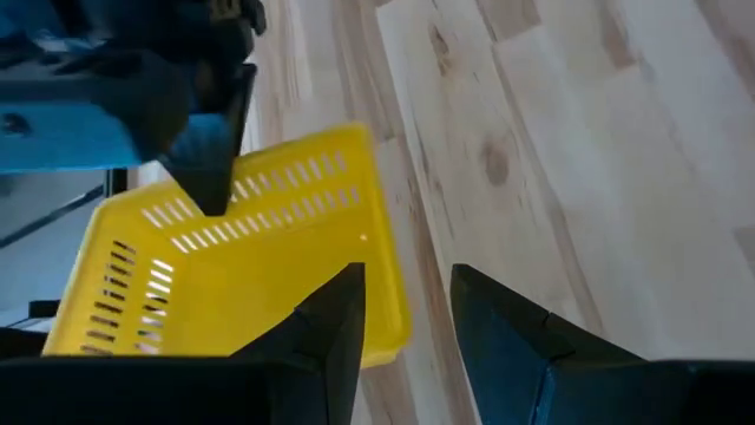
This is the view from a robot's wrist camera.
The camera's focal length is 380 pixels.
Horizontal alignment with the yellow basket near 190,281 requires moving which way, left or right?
left

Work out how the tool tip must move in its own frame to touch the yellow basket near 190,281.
left 5.2 in, down 2.6 in and forward 4.6 in

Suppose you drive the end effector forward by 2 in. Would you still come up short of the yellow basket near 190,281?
yes

